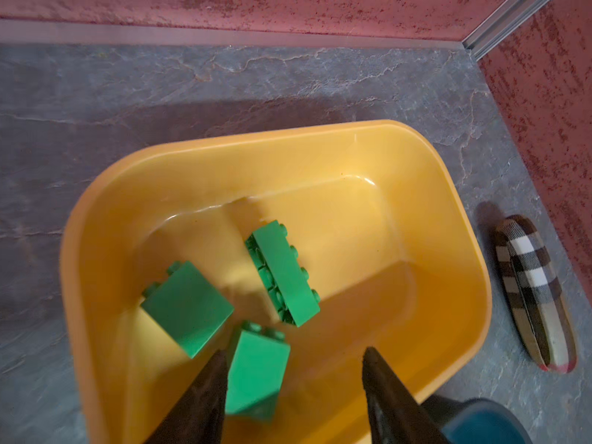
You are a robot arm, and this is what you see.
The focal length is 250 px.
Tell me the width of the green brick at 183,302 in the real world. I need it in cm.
~4 centimeters.
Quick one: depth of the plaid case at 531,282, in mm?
~261 millimeters.
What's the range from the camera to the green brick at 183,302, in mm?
~136 millimeters.
